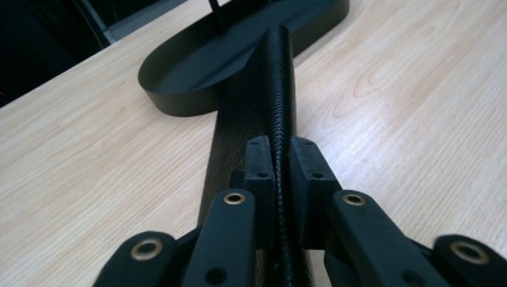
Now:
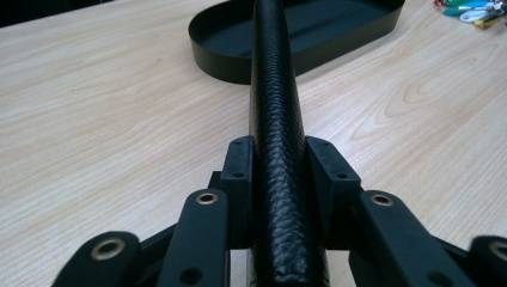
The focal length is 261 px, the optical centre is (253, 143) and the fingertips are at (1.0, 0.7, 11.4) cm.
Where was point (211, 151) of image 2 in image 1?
[162, 194]
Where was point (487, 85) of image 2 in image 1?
[445, 55]
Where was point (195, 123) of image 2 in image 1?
[150, 168]
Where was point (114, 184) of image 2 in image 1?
[76, 246]
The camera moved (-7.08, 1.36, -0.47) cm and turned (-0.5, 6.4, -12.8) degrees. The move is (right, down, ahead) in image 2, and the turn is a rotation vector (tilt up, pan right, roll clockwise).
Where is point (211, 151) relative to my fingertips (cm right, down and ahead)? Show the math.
Same point in image 1: (162, 194)
Lens distortion: small
Corrected for the turn = (162, 194) rotated by (0.5, -6.4, 12.8) degrees = (119, 168)
Shift in x = 119 - 211 = -92 px
Pixels from centre = 119 - 253 = -134 px
Depth = (focal length · move right - pixels from centre · move ahead) / shift = (261 · (-7.08) - (-134) · (-0.47)) / (-92) = (-1847.88 - 62.98) / (-92) = -1910.86 / (-92) = 20.8 cm
Right of the camera = (x - centre x) · depth / focal length = (211 - 253) · 20.8 / 261 = -3.3 cm
Down from the camera = (y - centre y) · depth / focal length = (151 - 143) · 20.8 / 261 = 0.6 cm
From the fingertips = (right, down, depth) - fingertips = (-3.3, 0.6, 20.8) - (1.0, 0.7, 11.4) = (-4.3, -0.1, 9.4) cm
Between the fingers? no
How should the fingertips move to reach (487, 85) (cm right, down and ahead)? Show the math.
Same point in image 1: (445, 55)
Lens distortion: small
Corrected for the turn = (445, 55) rotated by (0.5, -6.4, 12.8) degrees = (417, 98)
Shift in x = 417 - 487 = -70 px
Pixels from centre = 417 - 253 = 164 px
Depth = (focal length · move right - pixels from centre · move ahead) / shift = (261 · (-7.08) - 164 · (-0.47)) / (-70) = (-1847.88 - (-77.08)) / (-70) = -1770.8 / (-70) = 25.3 cm
Right of the camera ≈ 22.9 cm
Down from the camera ≈ -5.7 cm
From the fingertips = (right, down, depth) - fingertips = (22.9, -5.7, 25.3) - (1.0, 0.7, 11.4) = (21.9, -6.4, 13.9) cm
Between the fingers? no
